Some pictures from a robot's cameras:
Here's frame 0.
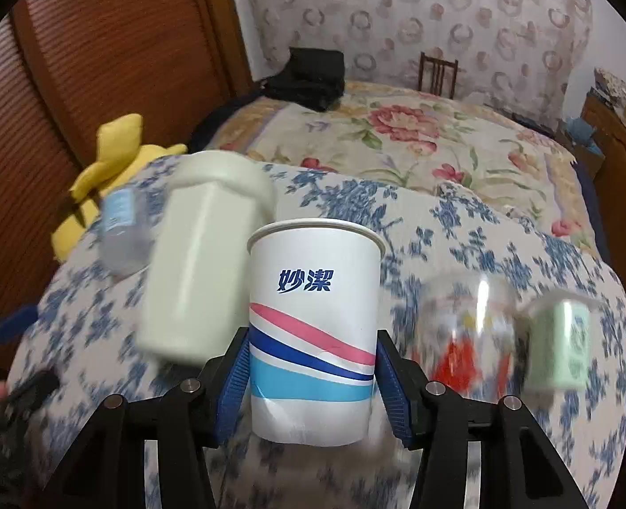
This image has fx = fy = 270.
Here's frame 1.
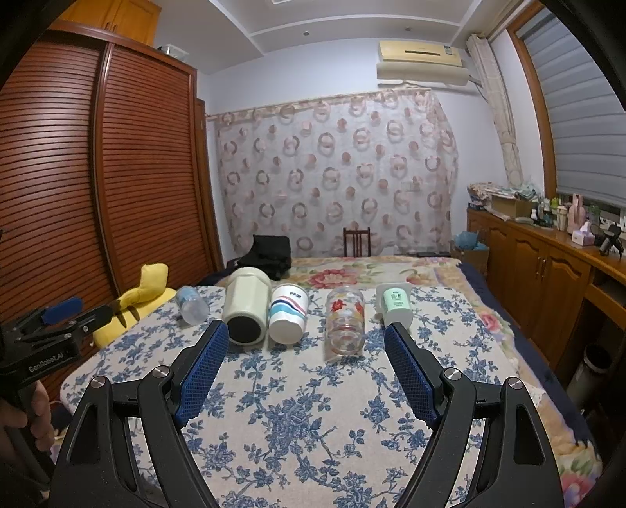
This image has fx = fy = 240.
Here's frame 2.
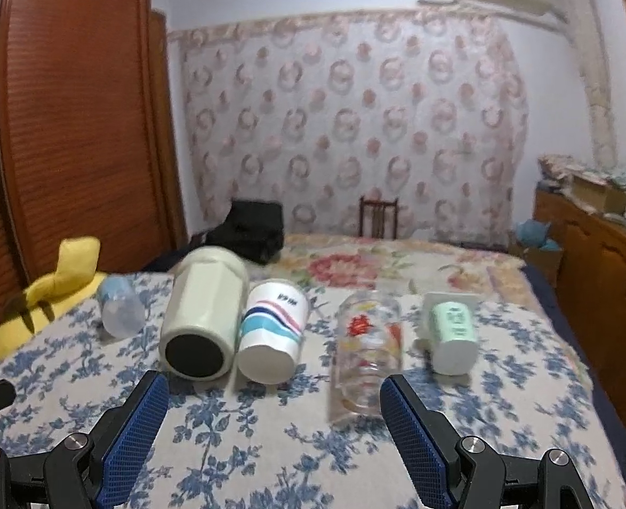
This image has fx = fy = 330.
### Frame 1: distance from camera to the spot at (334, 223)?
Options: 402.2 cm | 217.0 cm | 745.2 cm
217.0 cm

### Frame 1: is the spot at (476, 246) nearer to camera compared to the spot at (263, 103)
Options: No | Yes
Yes

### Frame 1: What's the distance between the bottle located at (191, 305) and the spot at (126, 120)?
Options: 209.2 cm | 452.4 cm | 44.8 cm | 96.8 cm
96.8 cm

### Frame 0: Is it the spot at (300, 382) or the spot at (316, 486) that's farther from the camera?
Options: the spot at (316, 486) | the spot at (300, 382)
the spot at (316, 486)

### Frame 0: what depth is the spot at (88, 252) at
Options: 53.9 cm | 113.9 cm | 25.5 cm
25.5 cm

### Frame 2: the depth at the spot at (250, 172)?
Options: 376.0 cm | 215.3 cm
215.3 cm

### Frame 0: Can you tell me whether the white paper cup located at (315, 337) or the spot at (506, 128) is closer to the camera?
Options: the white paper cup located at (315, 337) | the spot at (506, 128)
the white paper cup located at (315, 337)

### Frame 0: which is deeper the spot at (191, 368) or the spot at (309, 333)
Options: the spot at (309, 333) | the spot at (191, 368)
the spot at (191, 368)

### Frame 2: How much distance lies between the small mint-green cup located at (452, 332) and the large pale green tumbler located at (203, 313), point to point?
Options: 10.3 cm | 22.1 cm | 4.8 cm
22.1 cm

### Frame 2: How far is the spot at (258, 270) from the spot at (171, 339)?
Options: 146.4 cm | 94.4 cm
94.4 cm

